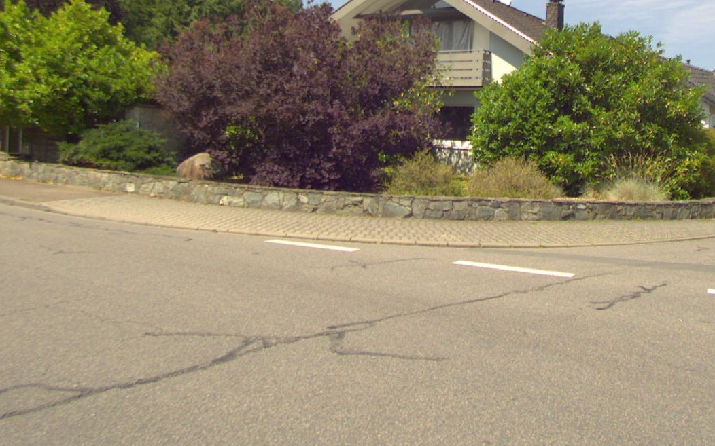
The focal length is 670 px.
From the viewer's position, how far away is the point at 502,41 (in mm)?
21298

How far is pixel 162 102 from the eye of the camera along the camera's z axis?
48.4 ft

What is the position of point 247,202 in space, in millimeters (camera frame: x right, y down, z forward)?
(-2099, -394, 13307)

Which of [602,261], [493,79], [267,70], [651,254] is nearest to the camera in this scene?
[602,261]

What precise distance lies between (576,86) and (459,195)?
6.44 meters

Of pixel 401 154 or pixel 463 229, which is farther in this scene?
pixel 401 154

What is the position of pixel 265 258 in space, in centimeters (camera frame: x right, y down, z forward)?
(-108, 40, 828)

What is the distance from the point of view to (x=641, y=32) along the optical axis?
16909 mm

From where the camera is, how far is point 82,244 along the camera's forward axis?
9002mm

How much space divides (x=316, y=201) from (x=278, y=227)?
5.90ft

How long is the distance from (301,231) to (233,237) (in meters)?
1.13

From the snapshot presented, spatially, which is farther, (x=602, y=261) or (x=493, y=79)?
(x=493, y=79)

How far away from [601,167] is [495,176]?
3.49 m

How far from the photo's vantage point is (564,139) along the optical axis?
56.1 feet

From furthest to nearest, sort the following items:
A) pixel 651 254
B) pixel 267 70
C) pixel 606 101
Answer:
pixel 606 101 → pixel 267 70 → pixel 651 254

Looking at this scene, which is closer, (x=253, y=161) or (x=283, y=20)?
(x=283, y=20)

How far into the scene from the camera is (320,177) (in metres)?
14.0

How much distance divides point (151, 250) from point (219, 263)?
125 centimetres

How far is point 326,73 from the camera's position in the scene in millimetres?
14667

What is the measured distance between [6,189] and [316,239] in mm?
8735

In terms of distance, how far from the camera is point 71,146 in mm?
17245

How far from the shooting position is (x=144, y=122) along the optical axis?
1786cm

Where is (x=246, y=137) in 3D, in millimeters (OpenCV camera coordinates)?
(-2441, -1834, 15095)
